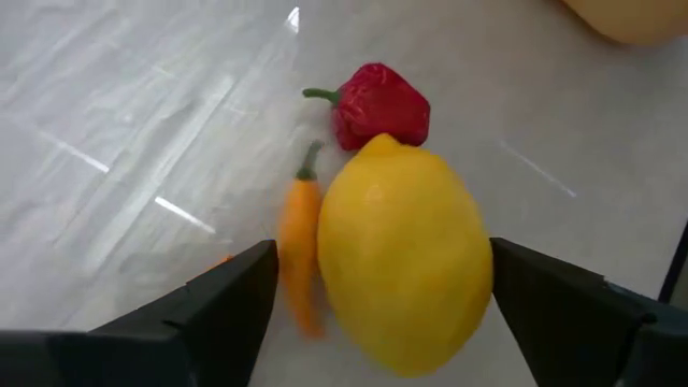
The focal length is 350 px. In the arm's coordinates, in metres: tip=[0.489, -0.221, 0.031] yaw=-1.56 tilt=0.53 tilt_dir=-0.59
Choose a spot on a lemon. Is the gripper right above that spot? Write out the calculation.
Lemon: pixel (403, 253)
Where the gripper would land: (379, 257)
Offset right in the image: about -0.005 m (measured in the arm's xy plane; from this camera angle, the point appears right of the landing spot)
Offset up in the image: about 0.003 m
Image right, in the arm's axes = (cos(yaw), sin(yaw)) = (cos(-1.56), sin(-1.56)) = (0.011, -1.000)
Image up, in the arm's axes = (-sin(yaw), cos(yaw)) = (1.000, 0.011)
Move = offset right * image right + offset up * image up = -0.005 * (0.011, -1.000) + 0.003 * (1.000, 0.011) = (0.003, 0.005) m
Goal = tip + move = (0.489, -0.221) + (0.003, 0.005) = (0.492, -0.216) m
Length of the move = sqrt(0.003^2 + 0.005^2) = 0.006 m
Lined up (within 0.02 m)? 0.006 < 0.02, so yes
